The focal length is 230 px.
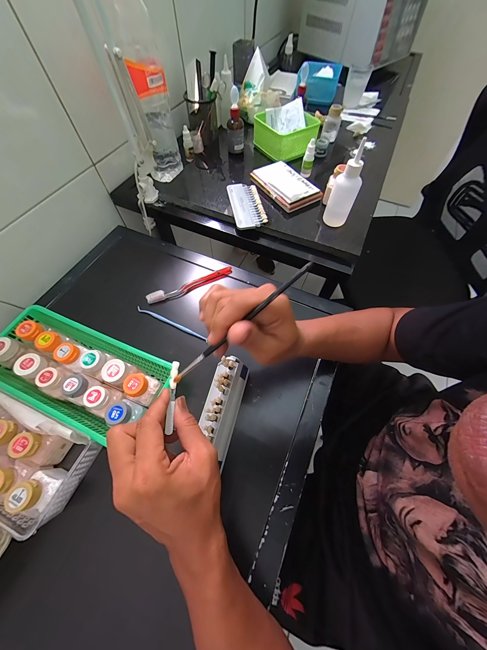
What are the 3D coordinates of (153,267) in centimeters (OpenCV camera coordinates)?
(-21.7, -13.7, 55.3)

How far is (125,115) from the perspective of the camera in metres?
0.44

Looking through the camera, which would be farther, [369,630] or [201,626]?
[369,630]

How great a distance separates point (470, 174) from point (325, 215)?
788 millimetres

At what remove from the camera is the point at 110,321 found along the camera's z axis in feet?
1.78

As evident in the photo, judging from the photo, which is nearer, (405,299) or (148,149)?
(148,149)

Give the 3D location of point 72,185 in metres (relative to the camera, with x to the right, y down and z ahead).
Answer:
(-0.376, -0.306, 0.507)

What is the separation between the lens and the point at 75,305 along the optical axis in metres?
0.51

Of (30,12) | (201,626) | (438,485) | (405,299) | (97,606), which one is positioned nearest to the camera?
(201,626)

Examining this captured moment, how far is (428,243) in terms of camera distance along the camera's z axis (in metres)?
0.93

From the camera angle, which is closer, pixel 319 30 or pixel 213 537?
pixel 213 537

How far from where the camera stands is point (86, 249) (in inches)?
21.73

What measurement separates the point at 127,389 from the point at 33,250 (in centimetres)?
40.0

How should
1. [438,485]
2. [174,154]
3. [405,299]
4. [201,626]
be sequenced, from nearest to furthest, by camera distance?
[201,626] < [438,485] < [174,154] < [405,299]

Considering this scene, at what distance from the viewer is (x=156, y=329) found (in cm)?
57.2

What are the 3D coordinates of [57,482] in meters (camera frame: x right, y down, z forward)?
(-0.239, 0.202, 0.296)

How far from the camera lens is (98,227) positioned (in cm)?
57.3

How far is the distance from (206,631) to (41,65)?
795 millimetres

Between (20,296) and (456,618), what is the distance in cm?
77.0

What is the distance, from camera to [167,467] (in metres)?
0.20

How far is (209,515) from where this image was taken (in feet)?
0.69

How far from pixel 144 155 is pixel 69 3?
195 millimetres

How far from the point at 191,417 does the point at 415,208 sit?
1.29 metres
